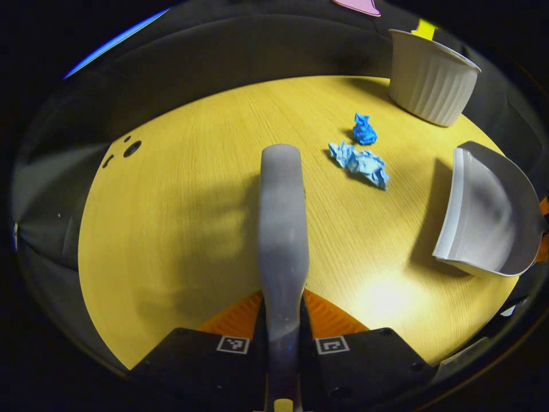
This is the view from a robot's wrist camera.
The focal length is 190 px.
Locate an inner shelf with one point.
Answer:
no inner shelf in view
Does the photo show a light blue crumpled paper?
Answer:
yes
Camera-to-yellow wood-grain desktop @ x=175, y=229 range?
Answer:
20.1 centimetres
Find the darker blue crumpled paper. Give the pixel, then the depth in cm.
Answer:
x=364, y=130, 21.0 centimetres
